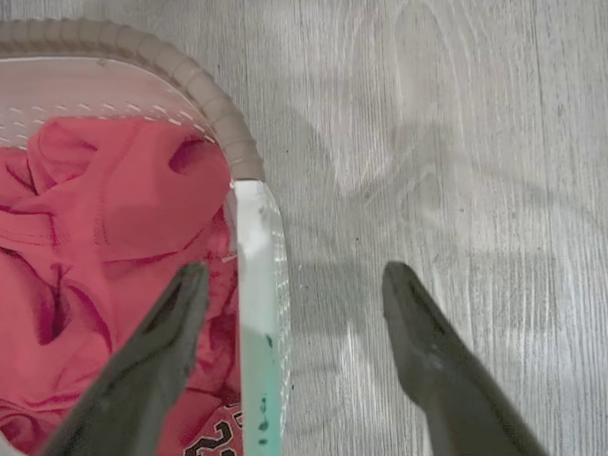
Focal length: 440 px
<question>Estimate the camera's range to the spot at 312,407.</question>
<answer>Depth: 28.7 centimeters.</answer>
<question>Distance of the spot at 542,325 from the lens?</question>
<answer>Estimated at 26.7 centimeters.</answer>
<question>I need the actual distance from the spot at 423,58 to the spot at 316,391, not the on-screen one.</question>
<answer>I get 22.7 centimeters.</answer>
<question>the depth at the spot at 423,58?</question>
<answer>Close to 27.7 centimeters.</answer>
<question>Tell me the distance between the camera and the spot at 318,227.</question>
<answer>Maybe 28.8 centimeters.</answer>
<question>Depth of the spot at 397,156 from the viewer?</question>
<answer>Roughly 27.9 centimeters.</answer>
